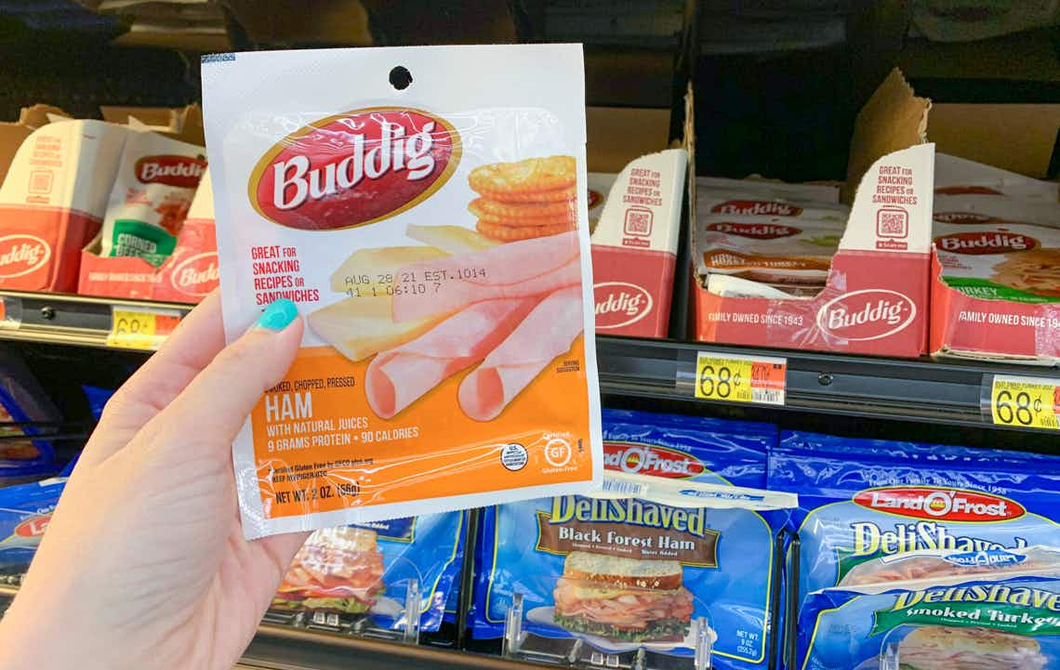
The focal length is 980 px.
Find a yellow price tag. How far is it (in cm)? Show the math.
Position in the image: (741, 378)
Endpoints: (695, 374), (787, 382)
Size in pixels = sqrt((787 - 695)^2 + (382 - 374)^2) = 92 px
Actual size ≈ 6.1 cm
Distance from the camera = focal length * actual size / size in pixels = 980 * 6.1 / 92 = 65.0 cm
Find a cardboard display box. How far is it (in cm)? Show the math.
Position in the image: (864, 253)
Endpoints: (794, 348), (930, 104)
Size in pixels = sqrt((930 - 794)^2 + (348 - 104)^2) = 279 px
Actual size ≈ 18.6 cm
Distance from the camera = focal length * actual size / size in pixels = 980 * 18.6 / 279 = 65.3 cm
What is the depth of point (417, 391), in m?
0.545
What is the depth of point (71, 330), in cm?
73.0
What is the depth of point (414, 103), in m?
0.531
